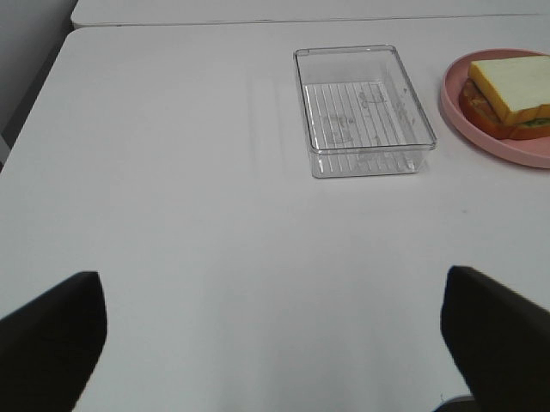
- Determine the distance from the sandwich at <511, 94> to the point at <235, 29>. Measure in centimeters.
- 41.2 centimeters
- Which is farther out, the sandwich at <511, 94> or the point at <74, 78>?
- the point at <74, 78>
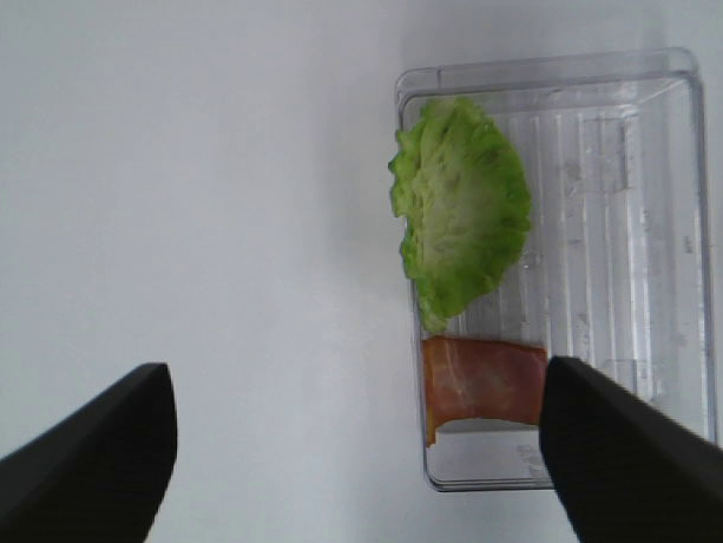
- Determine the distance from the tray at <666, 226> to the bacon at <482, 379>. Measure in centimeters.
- 12.6 centimeters
